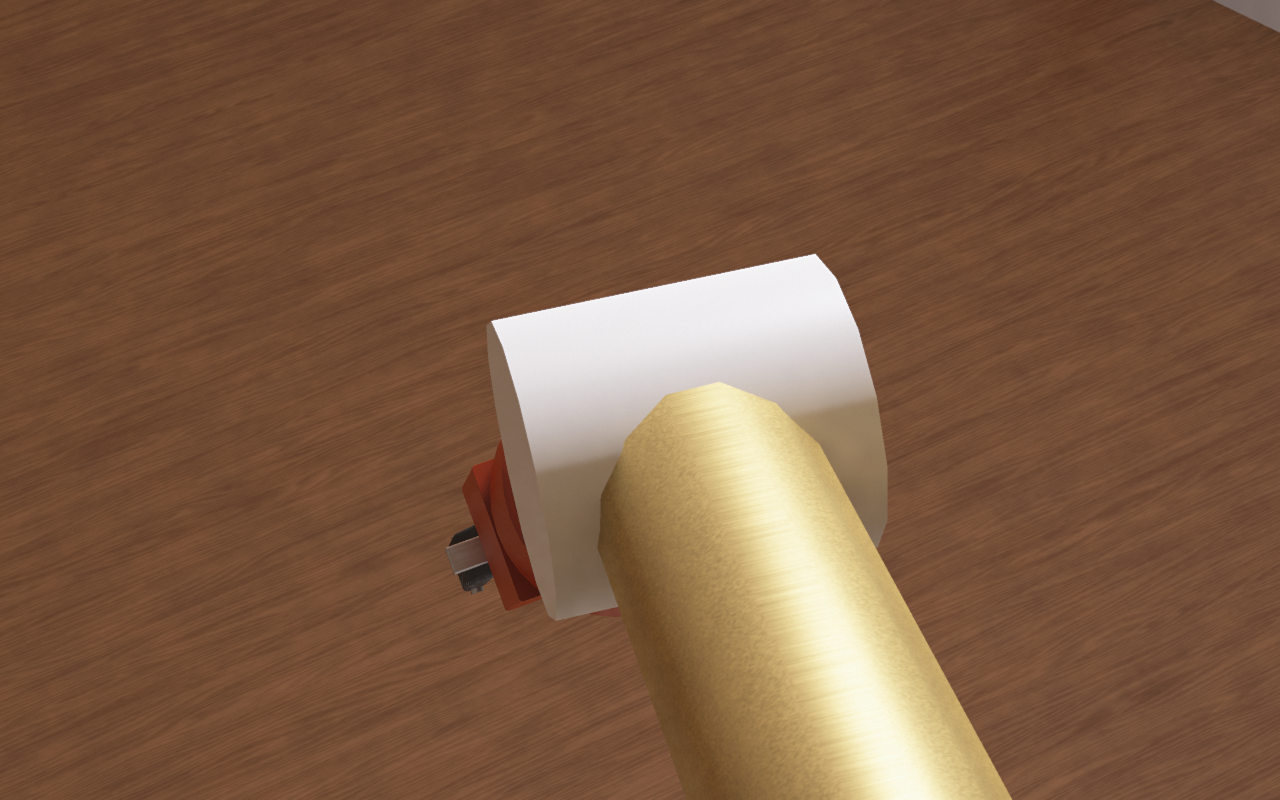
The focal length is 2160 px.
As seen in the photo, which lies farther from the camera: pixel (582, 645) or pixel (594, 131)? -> Pixel (594, 131).
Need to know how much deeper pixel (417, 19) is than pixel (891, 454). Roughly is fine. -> 0.4 m.
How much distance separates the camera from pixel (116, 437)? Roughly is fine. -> 2.2 m.
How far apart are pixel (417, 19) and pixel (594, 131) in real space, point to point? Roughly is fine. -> 0.3 m.
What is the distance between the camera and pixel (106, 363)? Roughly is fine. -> 2.3 m.
